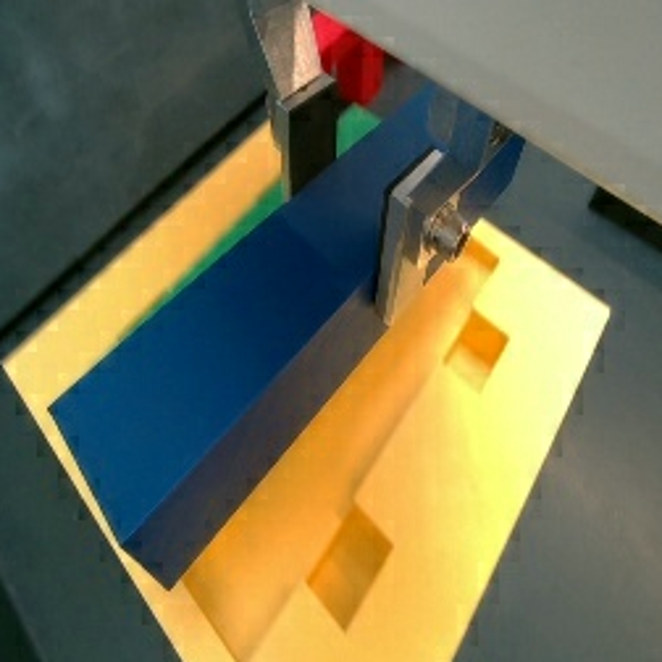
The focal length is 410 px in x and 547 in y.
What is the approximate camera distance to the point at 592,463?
0.241 meters

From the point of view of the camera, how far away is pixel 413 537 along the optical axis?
0.568 feet

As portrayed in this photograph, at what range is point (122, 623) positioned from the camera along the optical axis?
205mm

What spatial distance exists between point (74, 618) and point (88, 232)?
0.645 ft

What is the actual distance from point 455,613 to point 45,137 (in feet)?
1.102

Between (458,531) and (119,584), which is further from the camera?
(119,584)

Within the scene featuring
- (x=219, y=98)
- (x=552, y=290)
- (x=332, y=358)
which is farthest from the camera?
(x=219, y=98)

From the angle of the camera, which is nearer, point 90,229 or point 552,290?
point 552,290

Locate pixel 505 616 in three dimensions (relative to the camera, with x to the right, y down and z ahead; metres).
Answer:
(0.089, 0.109, 0.208)

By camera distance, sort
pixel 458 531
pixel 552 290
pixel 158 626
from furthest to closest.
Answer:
pixel 552 290, pixel 158 626, pixel 458 531

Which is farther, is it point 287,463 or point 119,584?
point 119,584

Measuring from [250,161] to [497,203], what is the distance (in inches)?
7.69

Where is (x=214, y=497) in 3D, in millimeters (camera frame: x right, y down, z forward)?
(-31, 34, 109)

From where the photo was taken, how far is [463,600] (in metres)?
0.163

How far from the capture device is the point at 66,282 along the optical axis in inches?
11.76

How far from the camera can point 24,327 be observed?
11.12 inches

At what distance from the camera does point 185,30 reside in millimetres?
336

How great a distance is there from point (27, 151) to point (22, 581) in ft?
0.689

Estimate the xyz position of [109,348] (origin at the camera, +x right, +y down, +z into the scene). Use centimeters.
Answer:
(-11.7, 0.7, 21.3)

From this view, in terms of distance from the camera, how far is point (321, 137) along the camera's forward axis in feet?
0.464

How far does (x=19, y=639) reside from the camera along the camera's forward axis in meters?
0.198

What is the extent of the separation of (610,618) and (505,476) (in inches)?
3.55

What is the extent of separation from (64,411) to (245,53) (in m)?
0.335
